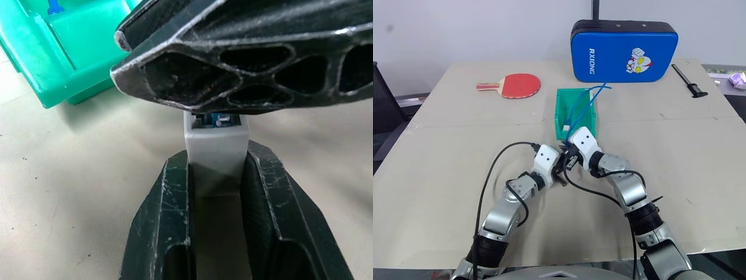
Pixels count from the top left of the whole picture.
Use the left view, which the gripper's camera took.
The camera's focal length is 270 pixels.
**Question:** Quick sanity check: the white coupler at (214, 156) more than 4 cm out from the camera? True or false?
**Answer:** True

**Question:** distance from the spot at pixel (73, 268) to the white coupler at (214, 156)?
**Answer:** 5.4 cm

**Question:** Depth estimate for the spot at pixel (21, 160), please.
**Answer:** 10.9 cm

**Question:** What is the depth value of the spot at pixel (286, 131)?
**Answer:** 11.2 cm

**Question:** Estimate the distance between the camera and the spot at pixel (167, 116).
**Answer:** 12.1 cm

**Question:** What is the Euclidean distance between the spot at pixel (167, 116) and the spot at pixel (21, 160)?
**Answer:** 6.1 cm

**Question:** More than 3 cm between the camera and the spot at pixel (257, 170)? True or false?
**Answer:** True

